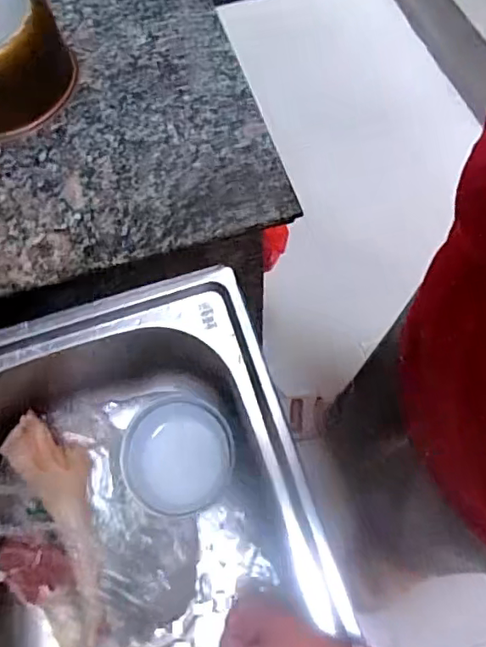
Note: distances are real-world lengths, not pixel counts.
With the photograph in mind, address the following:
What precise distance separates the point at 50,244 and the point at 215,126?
0.797 ft

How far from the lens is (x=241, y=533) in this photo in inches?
26.45

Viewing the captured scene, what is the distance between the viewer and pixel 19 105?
2.055 ft

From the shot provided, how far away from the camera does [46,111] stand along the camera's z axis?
64.2 centimetres

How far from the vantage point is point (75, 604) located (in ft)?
2.07

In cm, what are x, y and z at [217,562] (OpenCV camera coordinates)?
(-3.0, 25.9, 67.2)

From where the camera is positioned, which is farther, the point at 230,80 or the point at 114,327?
the point at 230,80

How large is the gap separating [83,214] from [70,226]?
20mm

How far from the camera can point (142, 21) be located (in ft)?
2.36

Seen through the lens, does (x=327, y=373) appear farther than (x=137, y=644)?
Yes

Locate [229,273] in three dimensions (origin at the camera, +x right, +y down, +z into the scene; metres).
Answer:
(-0.015, -0.056, 0.584)

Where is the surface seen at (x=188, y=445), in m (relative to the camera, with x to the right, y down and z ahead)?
(-0.065, 0.136, 0.681)

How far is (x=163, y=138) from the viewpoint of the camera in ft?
2.12

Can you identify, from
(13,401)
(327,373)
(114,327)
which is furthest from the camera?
(327,373)

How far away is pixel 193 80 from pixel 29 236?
0.958ft

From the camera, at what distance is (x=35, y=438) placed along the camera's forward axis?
0.65 meters

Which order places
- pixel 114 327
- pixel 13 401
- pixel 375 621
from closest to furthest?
pixel 114 327 → pixel 13 401 → pixel 375 621

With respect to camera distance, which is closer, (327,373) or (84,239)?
(84,239)

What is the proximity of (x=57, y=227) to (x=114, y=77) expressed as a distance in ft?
0.77

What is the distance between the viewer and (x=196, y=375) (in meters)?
0.70

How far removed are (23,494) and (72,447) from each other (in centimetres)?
7.2

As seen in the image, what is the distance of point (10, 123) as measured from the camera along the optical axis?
64.0 centimetres

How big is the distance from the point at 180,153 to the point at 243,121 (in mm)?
90
